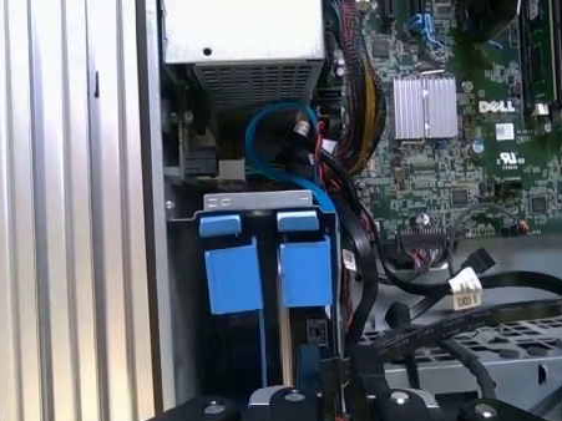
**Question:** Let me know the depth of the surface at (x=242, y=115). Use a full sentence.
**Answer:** The surface at (x=242, y=115) appears at a camera distance of 28.4 centimeters.

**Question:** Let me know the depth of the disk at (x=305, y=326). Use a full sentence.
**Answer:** The disk at (x=305, y=326) appears at a camera distance of 20.5 centimeters.

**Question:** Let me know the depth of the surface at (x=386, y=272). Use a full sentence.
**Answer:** The surface at (x=386, y=272) appears at a camera distance of 33.2 centimeters.

